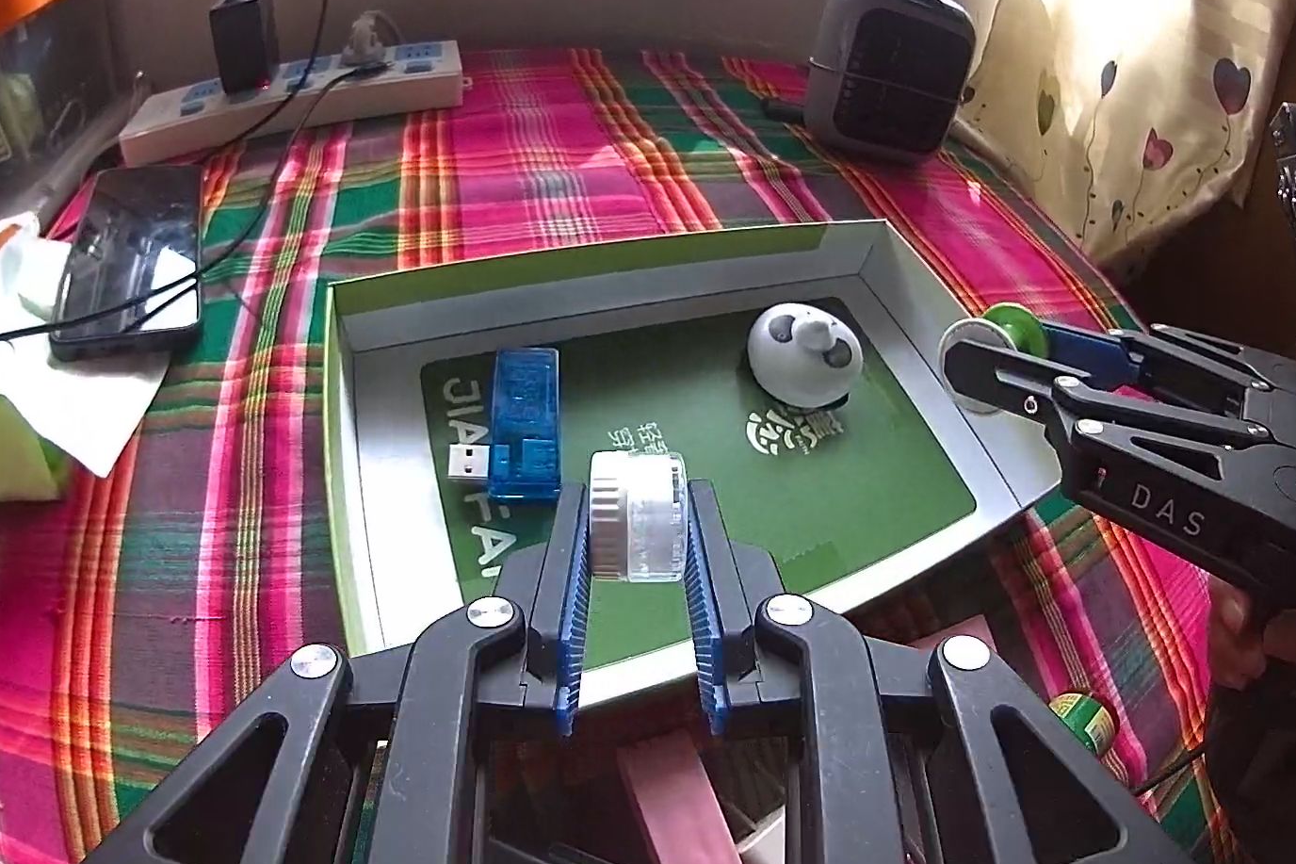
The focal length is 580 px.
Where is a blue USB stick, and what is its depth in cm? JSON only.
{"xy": [525, 421], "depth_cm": 17.4}
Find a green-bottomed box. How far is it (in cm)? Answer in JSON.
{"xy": [605, 294], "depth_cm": 22.3}
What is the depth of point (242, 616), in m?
0.131
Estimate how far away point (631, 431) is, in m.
0.196
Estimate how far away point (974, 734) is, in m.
0.047
